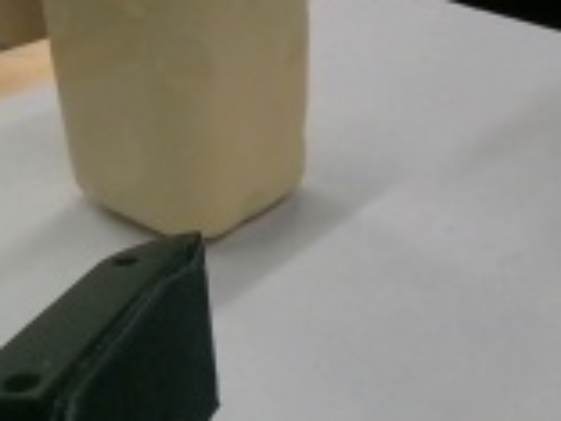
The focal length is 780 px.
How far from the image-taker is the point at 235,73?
0.312 m

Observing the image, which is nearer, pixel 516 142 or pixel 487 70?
pixel 516 142

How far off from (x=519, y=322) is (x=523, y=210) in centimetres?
8.6

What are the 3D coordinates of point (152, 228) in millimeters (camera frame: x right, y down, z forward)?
(-52, 8, 349)

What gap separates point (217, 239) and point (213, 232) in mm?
13

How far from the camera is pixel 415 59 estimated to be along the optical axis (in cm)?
53.5

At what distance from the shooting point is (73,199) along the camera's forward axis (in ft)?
1.251

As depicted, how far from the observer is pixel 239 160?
1.091 ft

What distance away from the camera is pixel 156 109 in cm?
31.4

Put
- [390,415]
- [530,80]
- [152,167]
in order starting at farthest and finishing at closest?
[530,80] > [152,167] > [390,415]

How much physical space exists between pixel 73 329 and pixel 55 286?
0.262 metres

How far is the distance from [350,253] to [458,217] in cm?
6.1

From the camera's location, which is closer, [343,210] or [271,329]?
[271,329]

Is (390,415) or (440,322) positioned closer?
(390,415)

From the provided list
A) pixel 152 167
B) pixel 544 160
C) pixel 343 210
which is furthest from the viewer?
pixel 544 160

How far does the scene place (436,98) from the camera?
480mm

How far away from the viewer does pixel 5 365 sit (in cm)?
7.1

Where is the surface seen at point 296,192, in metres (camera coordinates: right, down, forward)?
(0.009, -0.009, 0.388)

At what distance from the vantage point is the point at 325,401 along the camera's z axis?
0.885ft

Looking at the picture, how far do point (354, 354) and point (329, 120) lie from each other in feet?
0.637

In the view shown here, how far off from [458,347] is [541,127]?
0.208m

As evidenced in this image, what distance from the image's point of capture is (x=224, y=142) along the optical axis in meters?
0.323

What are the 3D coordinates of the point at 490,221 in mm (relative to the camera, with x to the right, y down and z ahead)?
(100, 5, 364)
